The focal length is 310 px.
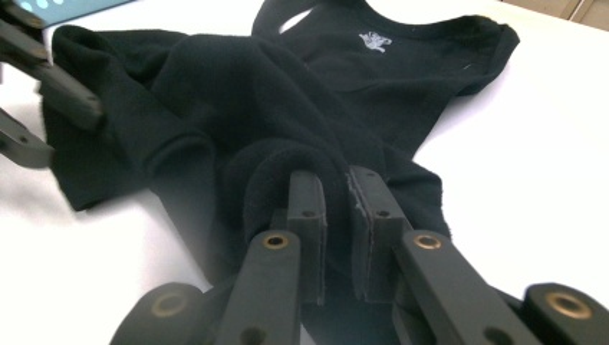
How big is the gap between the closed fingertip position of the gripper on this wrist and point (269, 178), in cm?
2.3

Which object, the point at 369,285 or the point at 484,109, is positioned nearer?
the point at 369,285

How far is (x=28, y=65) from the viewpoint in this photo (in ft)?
0.582

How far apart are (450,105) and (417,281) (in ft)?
0.694

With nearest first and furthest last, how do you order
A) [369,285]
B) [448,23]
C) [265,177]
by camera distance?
[369,285] < [265,177] < [448,23]

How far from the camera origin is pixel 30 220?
0.183 meters

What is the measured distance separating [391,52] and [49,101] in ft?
0.858

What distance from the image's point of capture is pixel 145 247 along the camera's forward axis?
0.170 metres

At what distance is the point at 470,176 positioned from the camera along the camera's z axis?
0.195m

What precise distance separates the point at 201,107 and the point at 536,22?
1.329 feet

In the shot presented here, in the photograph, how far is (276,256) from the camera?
0.066m

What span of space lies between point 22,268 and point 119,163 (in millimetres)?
72

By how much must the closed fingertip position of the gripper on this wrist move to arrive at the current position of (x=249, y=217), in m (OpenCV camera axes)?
(-0.029, 0.009, 0.005)

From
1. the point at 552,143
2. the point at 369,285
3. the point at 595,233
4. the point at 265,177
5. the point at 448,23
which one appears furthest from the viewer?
the point at 448,23

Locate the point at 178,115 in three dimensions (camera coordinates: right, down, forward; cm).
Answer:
(-6.7, -3.1, 16.8)

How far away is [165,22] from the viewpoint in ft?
1.107

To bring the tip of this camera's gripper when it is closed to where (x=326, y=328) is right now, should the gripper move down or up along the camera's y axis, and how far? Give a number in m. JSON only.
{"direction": "down", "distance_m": 0.049}

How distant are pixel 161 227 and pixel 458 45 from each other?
0.960ft

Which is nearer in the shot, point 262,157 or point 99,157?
point 262,157

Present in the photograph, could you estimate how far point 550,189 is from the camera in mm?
187

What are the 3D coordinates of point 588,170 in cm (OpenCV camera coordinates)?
(18.0, -0.2, 19.6)

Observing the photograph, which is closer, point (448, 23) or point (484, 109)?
point (484, 109)

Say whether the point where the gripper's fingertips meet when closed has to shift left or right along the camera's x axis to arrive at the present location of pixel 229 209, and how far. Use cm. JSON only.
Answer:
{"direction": "left", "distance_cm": 4.1}

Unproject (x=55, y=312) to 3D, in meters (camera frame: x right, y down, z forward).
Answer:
(-0.120, 0.068, 0.150)

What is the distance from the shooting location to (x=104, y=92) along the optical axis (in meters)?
0.184

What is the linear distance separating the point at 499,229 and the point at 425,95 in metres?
0.099

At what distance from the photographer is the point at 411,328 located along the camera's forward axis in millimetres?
63
